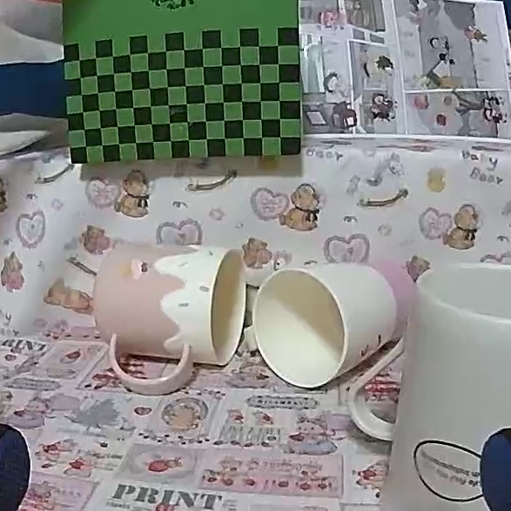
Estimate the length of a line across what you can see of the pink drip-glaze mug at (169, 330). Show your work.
Actual span ≈ 9.7 cm
Opposite edges: (169, 247), (169, 392)
Span in pixels = 392 - 247 = 145 px
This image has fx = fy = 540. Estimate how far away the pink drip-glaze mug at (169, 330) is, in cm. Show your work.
Distance from the camera = focal length × actual span / span in pixels = 540 × 9.7 / 145 = 36.1 cm
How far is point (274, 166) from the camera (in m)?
0.399
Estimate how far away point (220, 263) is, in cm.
35.3
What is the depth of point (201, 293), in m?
0.340
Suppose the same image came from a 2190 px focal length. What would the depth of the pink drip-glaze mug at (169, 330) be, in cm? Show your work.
Distance from the camera = focal length × actual span / span in pixels = 2190 × 9.7 / 145 = 146.5 cm
